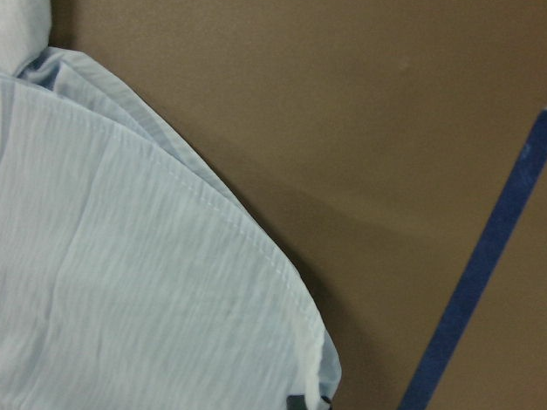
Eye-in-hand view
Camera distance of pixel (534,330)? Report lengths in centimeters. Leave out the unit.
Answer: 15.1
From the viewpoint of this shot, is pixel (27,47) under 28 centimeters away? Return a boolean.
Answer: True
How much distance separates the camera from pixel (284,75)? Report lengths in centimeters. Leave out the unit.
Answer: 17.3
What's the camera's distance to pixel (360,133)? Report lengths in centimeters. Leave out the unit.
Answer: 16.6
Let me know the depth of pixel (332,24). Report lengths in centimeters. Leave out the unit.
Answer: 16.7
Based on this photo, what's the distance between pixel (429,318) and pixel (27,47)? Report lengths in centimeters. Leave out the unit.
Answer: 22.0
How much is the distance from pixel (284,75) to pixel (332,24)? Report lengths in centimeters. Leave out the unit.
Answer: 2.8
